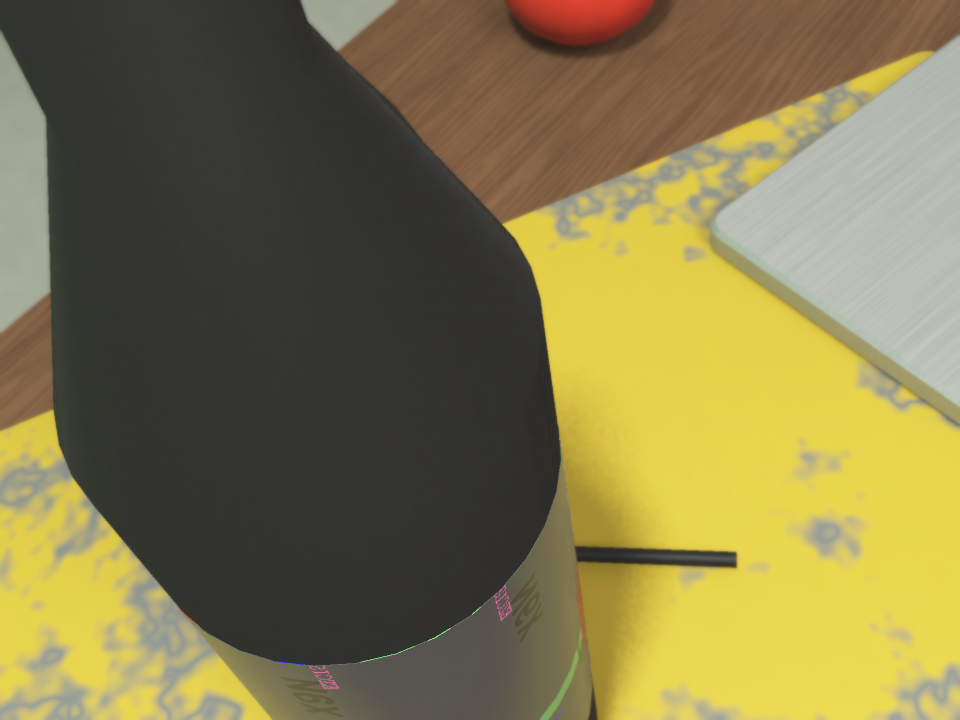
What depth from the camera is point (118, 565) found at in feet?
1.19

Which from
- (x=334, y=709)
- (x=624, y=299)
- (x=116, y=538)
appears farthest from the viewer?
(x=624, y=299)

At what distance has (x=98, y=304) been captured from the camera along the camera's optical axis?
131 mm

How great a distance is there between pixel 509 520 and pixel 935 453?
0.23 metres

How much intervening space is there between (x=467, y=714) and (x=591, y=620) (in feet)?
0.44

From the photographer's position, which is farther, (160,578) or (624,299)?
(624,299)

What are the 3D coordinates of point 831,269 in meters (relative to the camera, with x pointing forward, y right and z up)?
(0.384, 0.123, 0.032)

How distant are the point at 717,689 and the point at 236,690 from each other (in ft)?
0.47

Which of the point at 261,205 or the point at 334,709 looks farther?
the point at 334,709

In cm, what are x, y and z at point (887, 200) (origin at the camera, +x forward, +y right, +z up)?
(39.9, 14.9, 5.8)

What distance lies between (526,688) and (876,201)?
0.26 meters

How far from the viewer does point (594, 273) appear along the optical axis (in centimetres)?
41.3

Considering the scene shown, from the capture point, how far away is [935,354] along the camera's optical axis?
1.171 ft

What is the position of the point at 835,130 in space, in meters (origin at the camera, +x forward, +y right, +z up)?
(0.424, 0.138, 0.089)

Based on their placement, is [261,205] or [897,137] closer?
[261,205]

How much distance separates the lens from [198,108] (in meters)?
0.11

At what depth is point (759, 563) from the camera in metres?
0.33

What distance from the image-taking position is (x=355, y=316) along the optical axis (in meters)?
0.13

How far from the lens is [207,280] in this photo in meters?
0.12

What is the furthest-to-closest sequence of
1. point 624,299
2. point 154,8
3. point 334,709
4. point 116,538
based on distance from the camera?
point 624,299 → point 116,538 → point 334,709 → point 154,8

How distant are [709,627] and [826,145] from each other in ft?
0.65

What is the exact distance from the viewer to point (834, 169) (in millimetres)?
412
